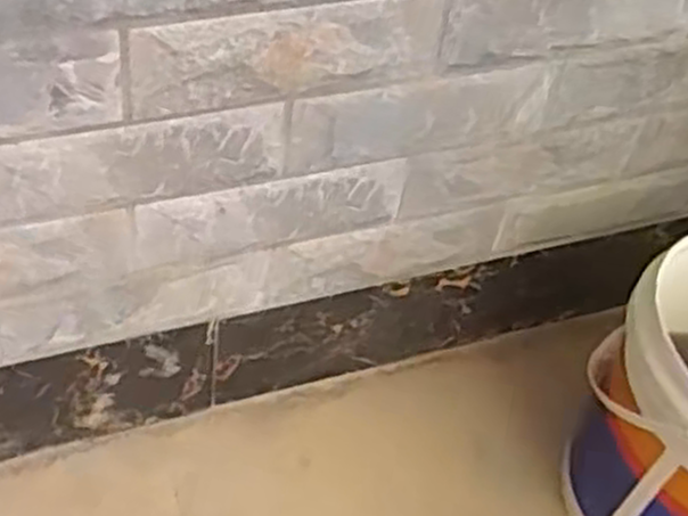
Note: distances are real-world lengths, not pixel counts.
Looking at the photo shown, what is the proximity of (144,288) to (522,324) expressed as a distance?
2.231ft

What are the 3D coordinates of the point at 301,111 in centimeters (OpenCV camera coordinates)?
(-4.3, -14.8, 88.2)

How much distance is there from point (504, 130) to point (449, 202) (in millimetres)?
113

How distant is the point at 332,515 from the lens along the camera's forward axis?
122.3 cm

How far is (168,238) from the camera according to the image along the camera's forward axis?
0.95 m

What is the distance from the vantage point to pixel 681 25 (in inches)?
41.49

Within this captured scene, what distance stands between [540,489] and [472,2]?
0.76 metres

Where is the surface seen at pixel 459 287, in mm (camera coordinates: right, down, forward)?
(158, 36, 1281)

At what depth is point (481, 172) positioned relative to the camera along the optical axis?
3.601 feet

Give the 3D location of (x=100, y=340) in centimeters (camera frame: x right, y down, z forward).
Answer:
(-28.1, 9.3, 102.7)

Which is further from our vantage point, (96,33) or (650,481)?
(650,481)

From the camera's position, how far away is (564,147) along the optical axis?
1132 millimetres

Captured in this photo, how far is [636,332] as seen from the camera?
3.483 feet

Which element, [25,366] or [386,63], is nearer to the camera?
[386,63]

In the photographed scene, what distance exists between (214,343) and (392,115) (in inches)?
15.14

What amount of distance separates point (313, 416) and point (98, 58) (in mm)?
703

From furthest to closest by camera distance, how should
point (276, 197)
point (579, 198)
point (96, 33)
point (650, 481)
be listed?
1. point (579, 198)
2. point (650, 481)
3. point (276, 197)
4. point (96, 33)

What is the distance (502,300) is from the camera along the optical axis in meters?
1.36

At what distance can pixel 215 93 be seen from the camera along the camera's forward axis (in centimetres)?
81.7

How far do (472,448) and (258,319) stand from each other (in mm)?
402

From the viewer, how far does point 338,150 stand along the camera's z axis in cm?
95.2

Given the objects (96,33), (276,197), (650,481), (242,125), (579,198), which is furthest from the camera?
(579,198)
